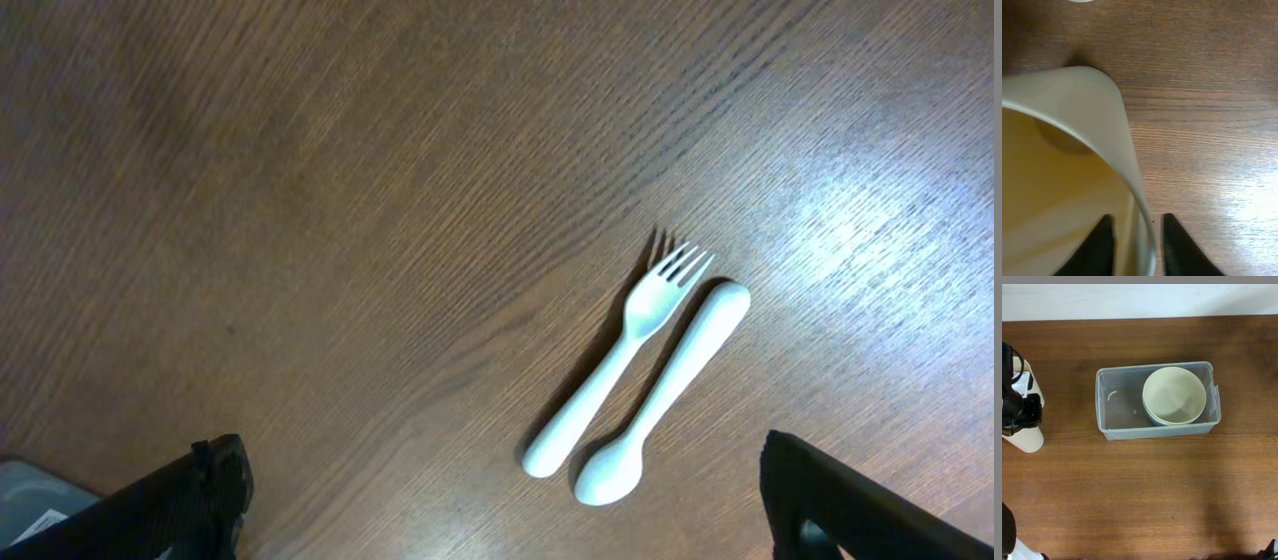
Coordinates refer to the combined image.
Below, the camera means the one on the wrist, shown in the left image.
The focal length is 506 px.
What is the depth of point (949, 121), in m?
0.23
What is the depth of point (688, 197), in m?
0.24
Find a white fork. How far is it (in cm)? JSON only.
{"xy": [624, 357], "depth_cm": 26.3}
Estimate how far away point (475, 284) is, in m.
0.26
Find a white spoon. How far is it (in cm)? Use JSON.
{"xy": [667, 388], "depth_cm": 27.4}
